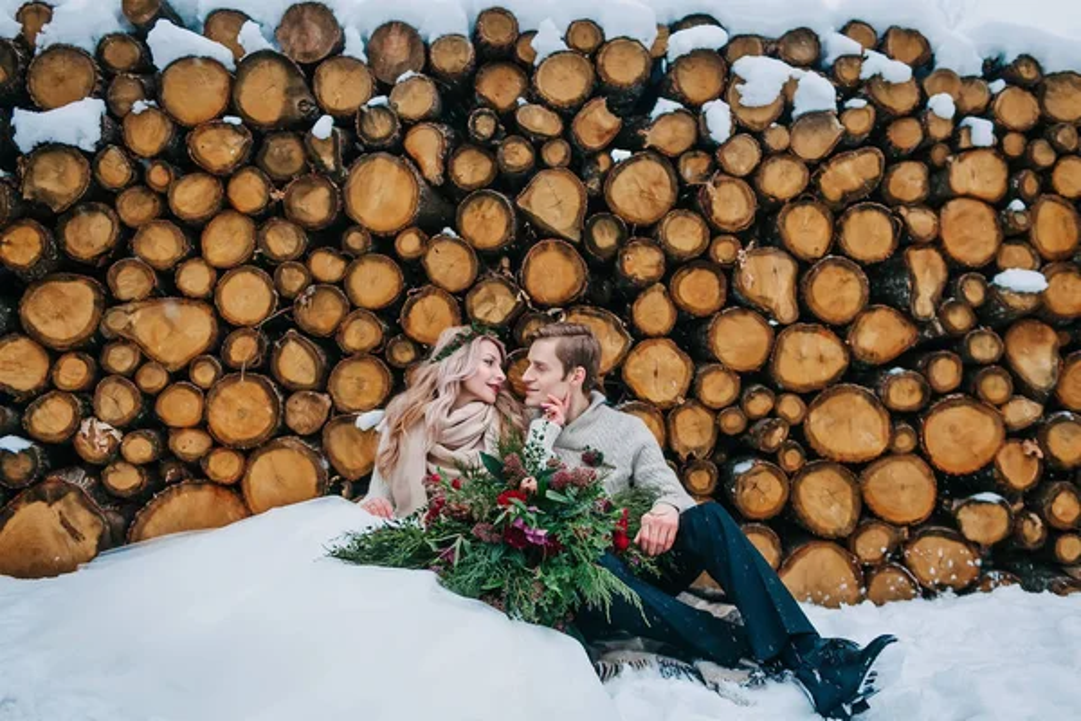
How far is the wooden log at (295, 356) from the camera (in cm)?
295.3
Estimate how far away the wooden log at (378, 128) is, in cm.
287.7
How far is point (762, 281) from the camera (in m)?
2.971
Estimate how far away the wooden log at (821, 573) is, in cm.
300.6
